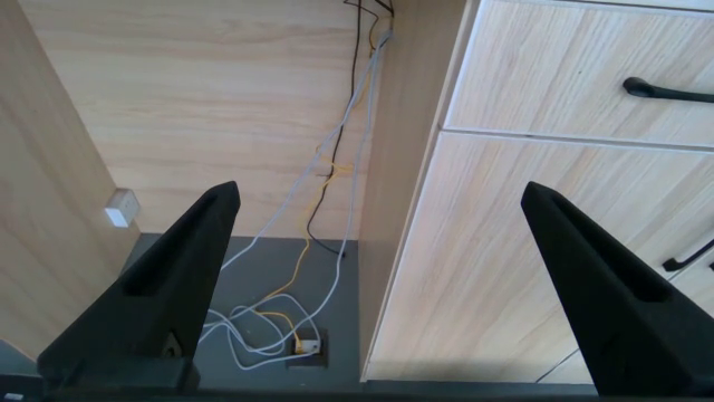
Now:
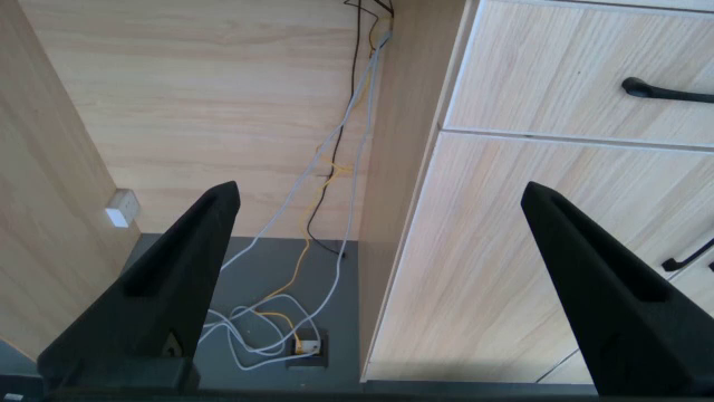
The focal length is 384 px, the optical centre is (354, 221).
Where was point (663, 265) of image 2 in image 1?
[663, 265]
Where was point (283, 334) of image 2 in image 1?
[283, 334]
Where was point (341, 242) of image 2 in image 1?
[341, 242]
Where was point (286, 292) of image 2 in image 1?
[286, 291]
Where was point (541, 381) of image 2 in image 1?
[541, 381]
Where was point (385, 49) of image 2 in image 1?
[385, 49]
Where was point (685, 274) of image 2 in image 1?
[686, 274]
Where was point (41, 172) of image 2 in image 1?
[41, 172]
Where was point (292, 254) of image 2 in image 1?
[292, 253]
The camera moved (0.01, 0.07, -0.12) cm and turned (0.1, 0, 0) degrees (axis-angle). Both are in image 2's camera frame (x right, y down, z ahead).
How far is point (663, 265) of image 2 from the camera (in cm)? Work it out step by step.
Match in image 1: (663, 265)
Lens distortion: small
With the camera's turn undone = (663, 265) rotated by (-0.1, 0, 0) degrees = (663, 266)
Parallax in y = 266 - 265 = 1 px, too small to triangulate
Depth ≈ 54.2 cm
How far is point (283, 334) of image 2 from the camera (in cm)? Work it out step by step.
Match in image 1: (283, 334)
Lens distortion: small
With the camera's turn undone = (283, 334) rotated by (-0.1, 0, 0) degrees = (283, 335)
Parallax in y = 335 - 334 = 1 px, too small to triangulate
Depth ≈ 109.8 cm
